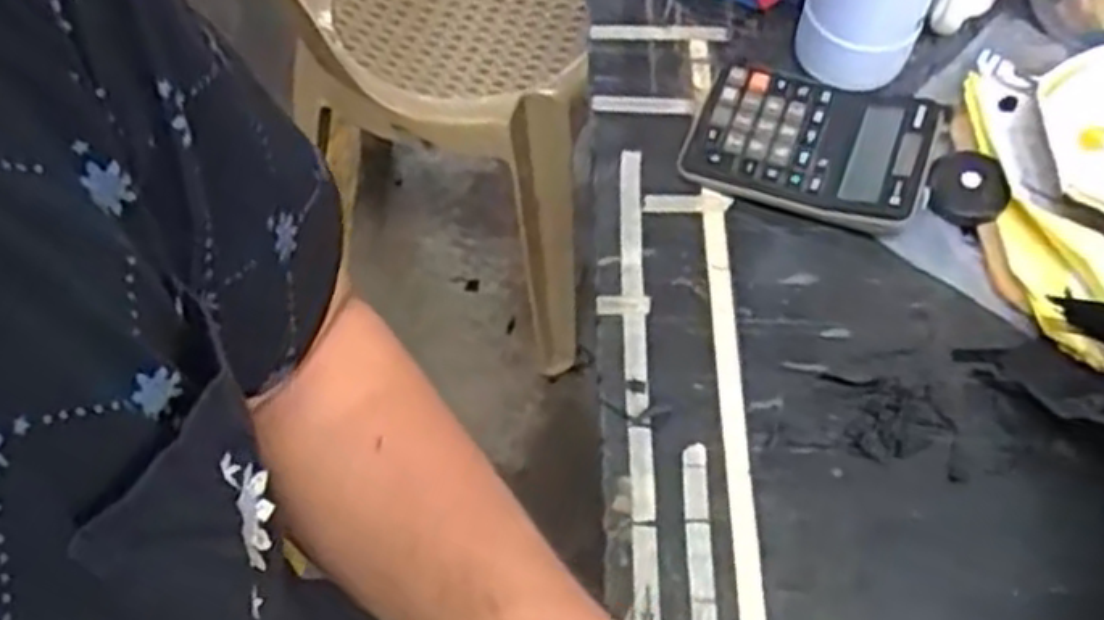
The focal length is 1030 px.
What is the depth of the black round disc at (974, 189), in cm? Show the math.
Endpoints: (928, 189), (1011, 190)
Physical size ~ 5.0 cm
Apparent size = sqrt((1011 - 928)**2 + (190 - 189)**2) = 83 px
Depth = focal length * physical size / apparent size = 1030 * 5.0 / 83 = 62.0 cm
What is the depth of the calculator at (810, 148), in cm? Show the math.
Endpoints: (693, 120), (927, 178)
Physical size ~ 15.2 cm
Apparent size = sqrt((927 - 693)**2 + (178 - 120)**2) = 241 px
Depth = focal length * physical size / apparent size = 1030 * 15.2 / 241 = 65.0 cm
